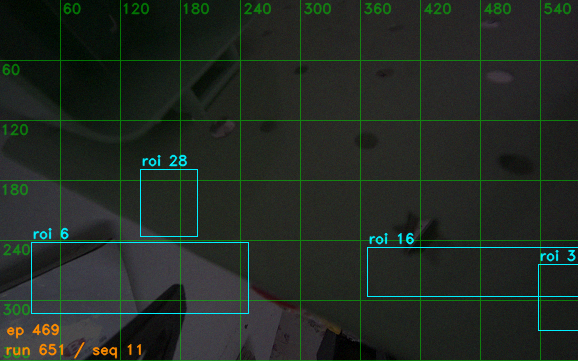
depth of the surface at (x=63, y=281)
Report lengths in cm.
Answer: ~12.4cm.
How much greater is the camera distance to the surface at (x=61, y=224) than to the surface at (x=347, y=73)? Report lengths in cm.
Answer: ~4.3cm.
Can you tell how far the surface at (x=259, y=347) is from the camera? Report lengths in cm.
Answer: ~48.3cm.
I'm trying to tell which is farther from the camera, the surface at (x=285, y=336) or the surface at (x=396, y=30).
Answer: The surface at (x=285, y=336).
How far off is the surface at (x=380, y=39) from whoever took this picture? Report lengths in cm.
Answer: ~9.0cm.
